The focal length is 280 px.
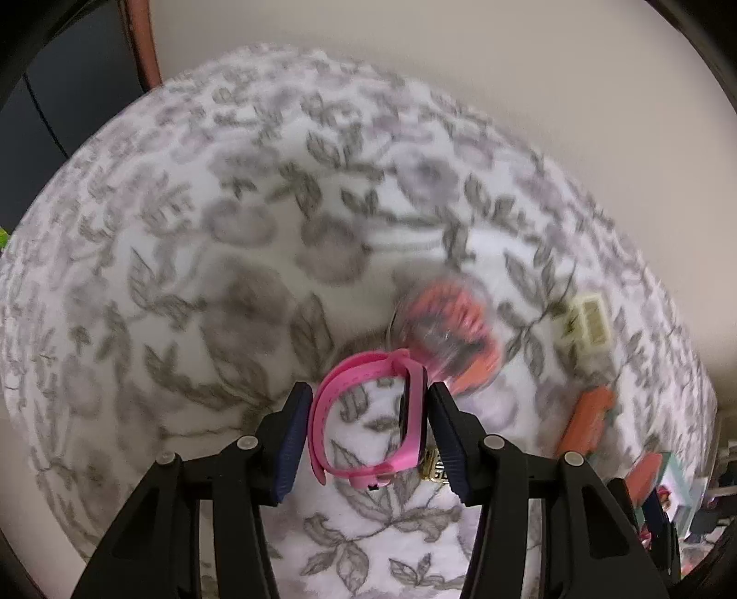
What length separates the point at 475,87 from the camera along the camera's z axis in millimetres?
274

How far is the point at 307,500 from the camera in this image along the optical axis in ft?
0.452

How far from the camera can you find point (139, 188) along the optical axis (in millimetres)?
192

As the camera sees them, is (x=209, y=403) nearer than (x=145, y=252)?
Yes

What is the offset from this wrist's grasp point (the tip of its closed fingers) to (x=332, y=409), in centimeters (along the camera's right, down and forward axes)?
(-2.0, 1.9, 2.7)

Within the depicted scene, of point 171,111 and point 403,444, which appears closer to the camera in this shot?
point 403,444

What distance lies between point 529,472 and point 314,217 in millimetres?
199

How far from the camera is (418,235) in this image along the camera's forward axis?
0.666ft

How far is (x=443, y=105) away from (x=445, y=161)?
13.1 centimetres

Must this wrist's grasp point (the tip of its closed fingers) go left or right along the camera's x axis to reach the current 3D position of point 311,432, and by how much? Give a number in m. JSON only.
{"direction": "left", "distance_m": 0.023}

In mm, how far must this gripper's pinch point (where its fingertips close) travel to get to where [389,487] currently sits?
70

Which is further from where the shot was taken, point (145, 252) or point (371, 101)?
point (371, 101)

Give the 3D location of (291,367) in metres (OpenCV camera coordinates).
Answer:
(-0.045, 0.030, 0.162)

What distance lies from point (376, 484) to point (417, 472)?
0.184 ft

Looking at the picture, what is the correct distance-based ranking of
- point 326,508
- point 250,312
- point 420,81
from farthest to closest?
point 420,81 → point 250,312 → point 326,508

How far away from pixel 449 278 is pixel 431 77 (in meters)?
0.340

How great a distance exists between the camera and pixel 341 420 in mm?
156

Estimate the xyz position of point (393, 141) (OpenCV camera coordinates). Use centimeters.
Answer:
(2.5, -17.2, 23.9)

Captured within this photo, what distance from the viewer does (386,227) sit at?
202 mm

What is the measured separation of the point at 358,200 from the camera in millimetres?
208

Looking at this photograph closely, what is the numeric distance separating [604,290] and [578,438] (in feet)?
0.532

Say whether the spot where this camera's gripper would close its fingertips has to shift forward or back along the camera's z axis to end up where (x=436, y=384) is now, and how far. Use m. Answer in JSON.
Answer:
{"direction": "back", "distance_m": 0.021}

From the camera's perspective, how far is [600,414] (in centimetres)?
15.3

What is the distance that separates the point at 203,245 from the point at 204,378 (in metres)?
0.096

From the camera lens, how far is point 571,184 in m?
0.263

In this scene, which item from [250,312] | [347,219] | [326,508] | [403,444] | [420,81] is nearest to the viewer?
[403,444]

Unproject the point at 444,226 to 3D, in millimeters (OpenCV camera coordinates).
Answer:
(60, -70, 209)
